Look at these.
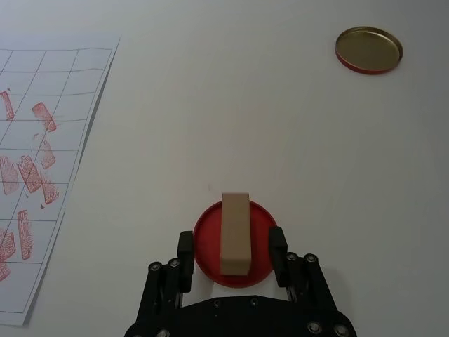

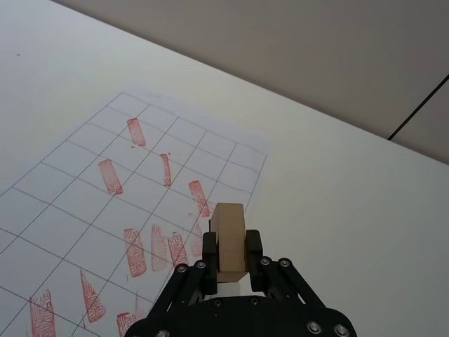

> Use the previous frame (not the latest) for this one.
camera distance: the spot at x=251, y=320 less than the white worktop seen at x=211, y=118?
Yes
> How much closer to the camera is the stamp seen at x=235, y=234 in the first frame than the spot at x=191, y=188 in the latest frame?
0.102 m
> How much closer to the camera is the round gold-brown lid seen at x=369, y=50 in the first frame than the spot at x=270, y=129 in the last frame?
0.064 m
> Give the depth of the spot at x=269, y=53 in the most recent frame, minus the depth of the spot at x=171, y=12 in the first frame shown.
0.052 m
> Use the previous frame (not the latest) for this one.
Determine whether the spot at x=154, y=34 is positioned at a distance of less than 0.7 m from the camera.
Yes
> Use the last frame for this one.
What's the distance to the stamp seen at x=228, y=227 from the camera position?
0.165 m
